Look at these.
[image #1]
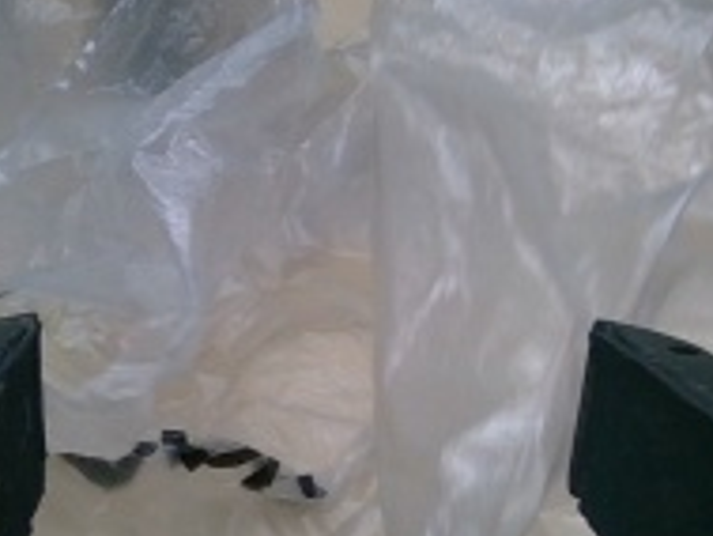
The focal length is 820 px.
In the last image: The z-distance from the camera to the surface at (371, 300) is 25.4 centimetres.
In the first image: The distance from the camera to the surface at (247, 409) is 22.2 centimetres.
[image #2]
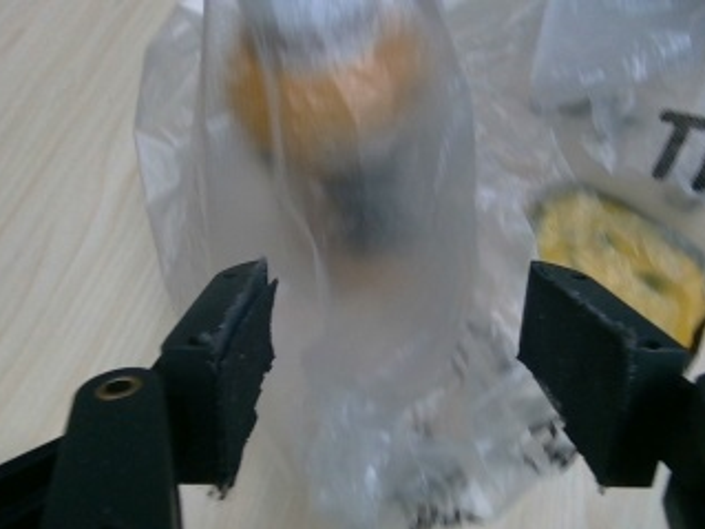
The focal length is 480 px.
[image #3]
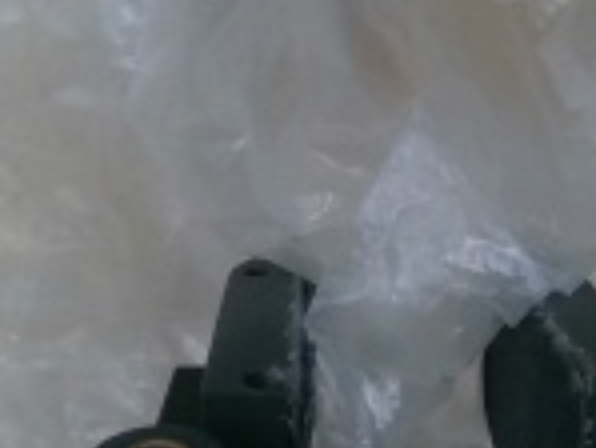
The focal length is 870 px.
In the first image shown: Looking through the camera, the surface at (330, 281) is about 25.2 centimetres away.
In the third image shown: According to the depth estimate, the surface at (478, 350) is 9.8 centimetres from the camera.
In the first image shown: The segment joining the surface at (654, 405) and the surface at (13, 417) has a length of 6.7 centimetres.
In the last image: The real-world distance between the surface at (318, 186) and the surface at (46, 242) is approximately 4.2 centimetres.
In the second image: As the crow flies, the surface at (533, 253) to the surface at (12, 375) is 26.5 centimetres.
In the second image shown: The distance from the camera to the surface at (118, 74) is 31.6 centimetres.
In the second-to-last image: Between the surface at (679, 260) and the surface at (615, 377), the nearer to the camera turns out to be the surface at (615, 377).
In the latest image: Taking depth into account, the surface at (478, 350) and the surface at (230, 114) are 5.2 centimetres apart.
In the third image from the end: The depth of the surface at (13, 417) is 8.3 centimetres.
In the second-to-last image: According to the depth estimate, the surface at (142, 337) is 24.2 centimetres from the camera.
